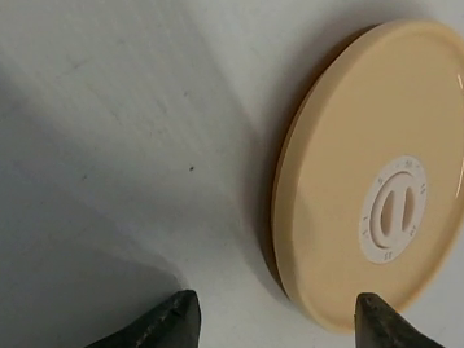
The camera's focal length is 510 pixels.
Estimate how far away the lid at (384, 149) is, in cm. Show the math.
Physical span ≈ 10.9 cm
Endpoints: (325, 326), (427, 22)
Apparent span = √((427 − 325)² + (326 − 22)²) = 321 px
Distance = focal length × physical span / apparent span = 510 × 10.9 / 321 = 17.3 cm
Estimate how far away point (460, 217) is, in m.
0.229
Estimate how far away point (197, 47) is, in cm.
12.6
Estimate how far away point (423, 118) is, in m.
0.186
